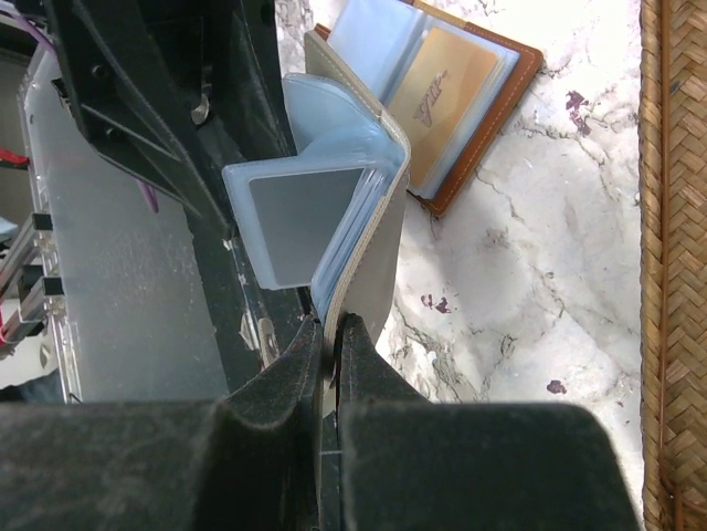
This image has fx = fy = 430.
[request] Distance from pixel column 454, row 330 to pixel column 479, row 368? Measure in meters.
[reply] 0.027
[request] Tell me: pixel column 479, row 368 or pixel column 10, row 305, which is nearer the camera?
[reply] pixel column 479, row 368
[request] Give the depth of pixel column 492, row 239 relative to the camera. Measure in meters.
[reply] 0.253
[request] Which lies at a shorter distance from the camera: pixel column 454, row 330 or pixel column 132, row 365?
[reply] pixel column 454, row 330
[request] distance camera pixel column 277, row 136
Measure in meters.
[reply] 0.192
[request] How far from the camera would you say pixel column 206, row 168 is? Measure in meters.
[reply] 0.171
